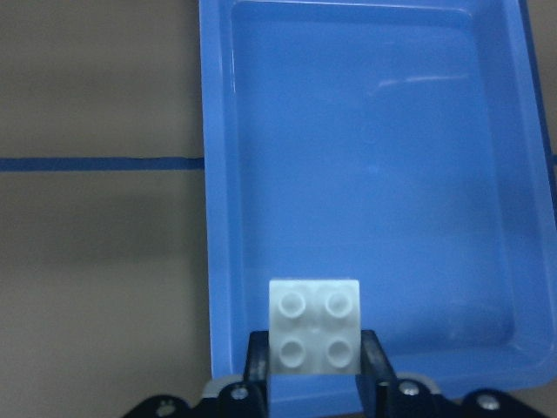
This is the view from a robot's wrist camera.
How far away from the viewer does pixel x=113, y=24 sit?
30.9 cm
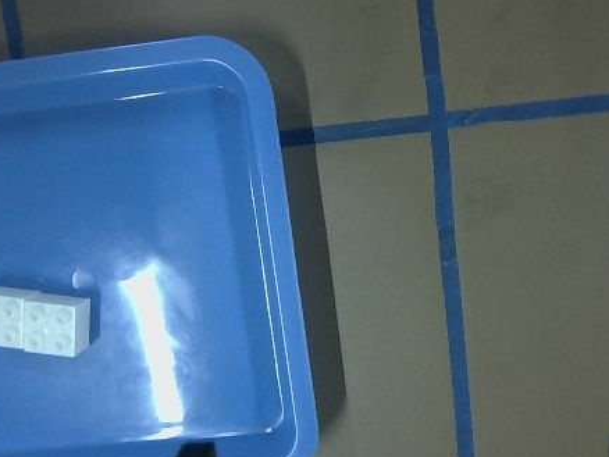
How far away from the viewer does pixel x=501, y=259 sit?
37.5 cm
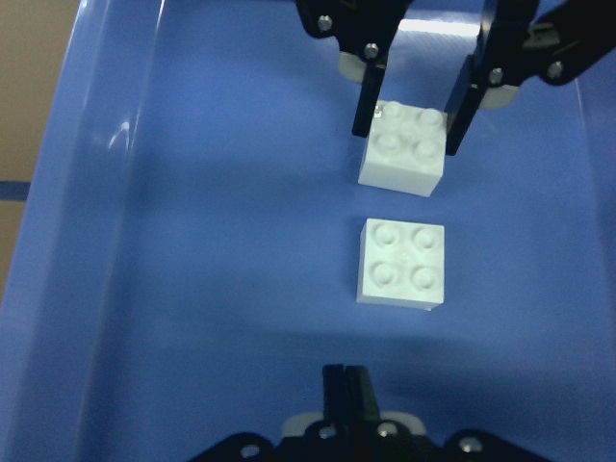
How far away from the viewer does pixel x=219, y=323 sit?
18.8 cm
